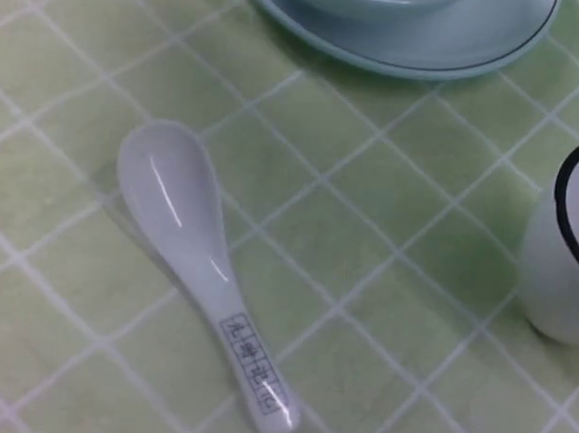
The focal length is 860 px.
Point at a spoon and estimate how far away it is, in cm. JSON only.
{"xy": [164, 170], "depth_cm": 35.4}
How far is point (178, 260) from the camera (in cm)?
35.1
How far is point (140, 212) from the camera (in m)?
0.350
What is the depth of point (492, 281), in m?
0.394
